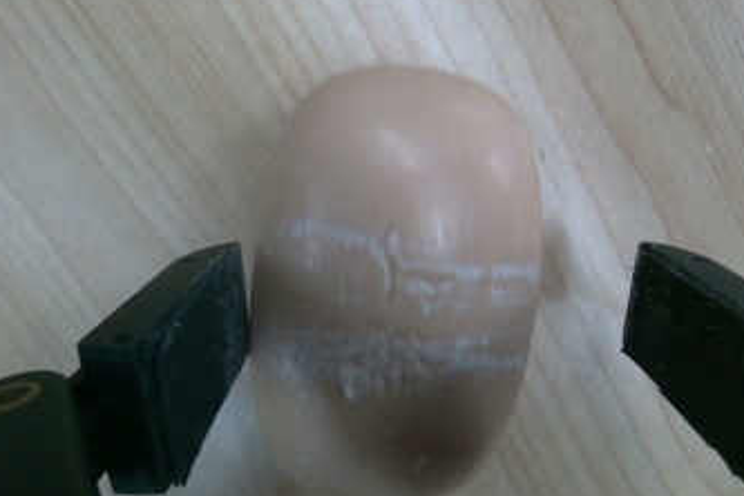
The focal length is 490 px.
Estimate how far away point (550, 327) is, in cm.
11.9
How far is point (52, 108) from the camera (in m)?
0.104
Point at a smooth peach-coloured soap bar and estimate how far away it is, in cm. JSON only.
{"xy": [396, 284], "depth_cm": 7.9}
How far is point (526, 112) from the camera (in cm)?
11.2
